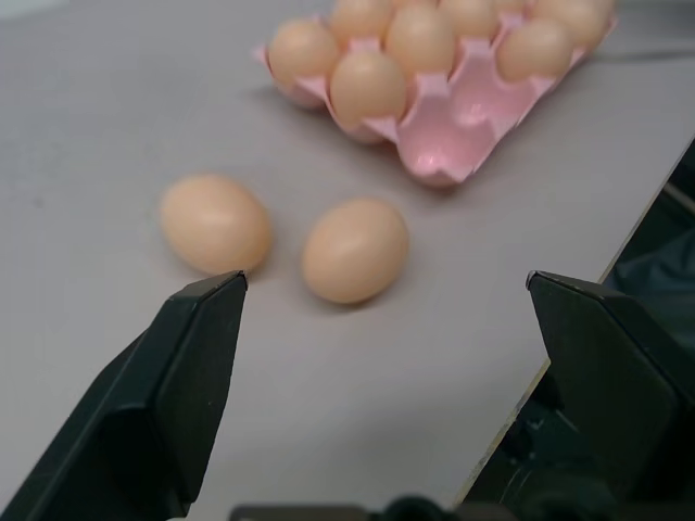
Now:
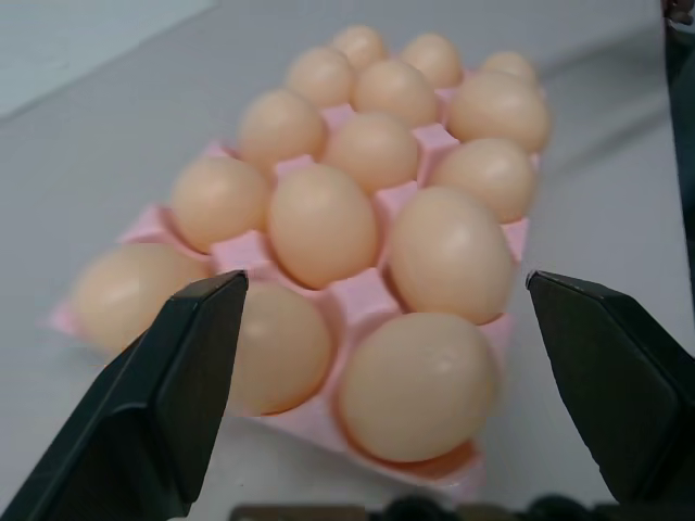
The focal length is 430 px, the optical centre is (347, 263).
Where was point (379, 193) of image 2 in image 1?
[463, 40]
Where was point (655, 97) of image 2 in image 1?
out of view
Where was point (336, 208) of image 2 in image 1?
[433, 31]
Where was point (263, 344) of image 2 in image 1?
[374, 76]
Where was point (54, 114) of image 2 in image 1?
out of view
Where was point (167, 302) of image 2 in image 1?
on the gripper
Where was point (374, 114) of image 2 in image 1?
out of view
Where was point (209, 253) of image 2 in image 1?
[346, 45]
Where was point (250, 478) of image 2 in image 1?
[338, 168]
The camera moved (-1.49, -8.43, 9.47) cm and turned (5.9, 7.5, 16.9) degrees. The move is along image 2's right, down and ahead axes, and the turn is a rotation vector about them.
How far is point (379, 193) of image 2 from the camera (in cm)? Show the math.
Same point in image 1: (463, 40)
Lens distortion: small
Without the rotation = (463, 40) rotated by (-5.9, -7.5, -16.9) degrees = (343, 82)
Shift in y = 82 − 193 = -111 px
Pixels from centre = 82 − 263 = -181 px
Depth = (focal length × move down − pixels from centre × move ahead) ÷ shift = (430 × (-8.43) − (-181) × 9.47) ÷ (-111) = (-3624.9 − (-1714.07)) ÷ (-111) = -1910.83 ÷ (-111) = 17.2 cm
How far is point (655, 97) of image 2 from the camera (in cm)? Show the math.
Same point in image 1: out of view, so can't triangulate
Depth by eye ≈ 29.3 cm
